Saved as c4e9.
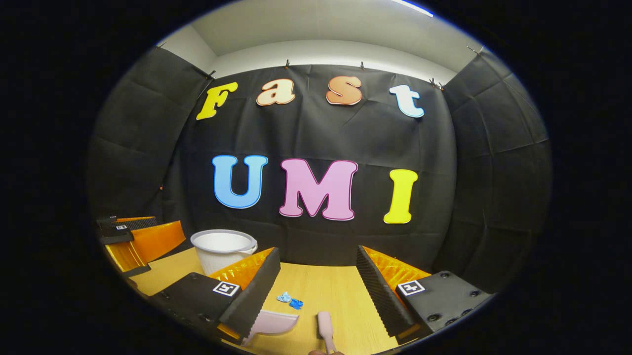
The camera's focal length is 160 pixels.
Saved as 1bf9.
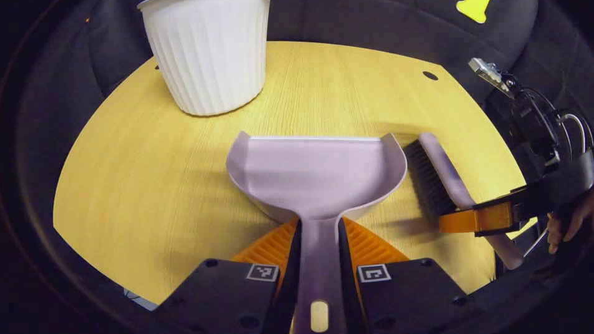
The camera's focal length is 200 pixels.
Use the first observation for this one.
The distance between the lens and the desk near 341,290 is 45.5 centimeters.
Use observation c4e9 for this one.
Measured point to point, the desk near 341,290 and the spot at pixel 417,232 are 48.8 centimeters apart.
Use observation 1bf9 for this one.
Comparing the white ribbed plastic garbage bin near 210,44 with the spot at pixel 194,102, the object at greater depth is the spot at pixel 194,102.
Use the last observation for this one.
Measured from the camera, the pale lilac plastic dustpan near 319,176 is 20.1 centimeters away.
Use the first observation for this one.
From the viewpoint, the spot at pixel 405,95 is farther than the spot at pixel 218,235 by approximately 28.7 centimeters.
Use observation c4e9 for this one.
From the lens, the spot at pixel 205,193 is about 68.8 centimeters away.
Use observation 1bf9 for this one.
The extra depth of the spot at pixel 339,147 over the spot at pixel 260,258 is 12.1 centimeters.
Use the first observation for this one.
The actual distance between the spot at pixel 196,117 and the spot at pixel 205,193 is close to 58.6 centimeters.
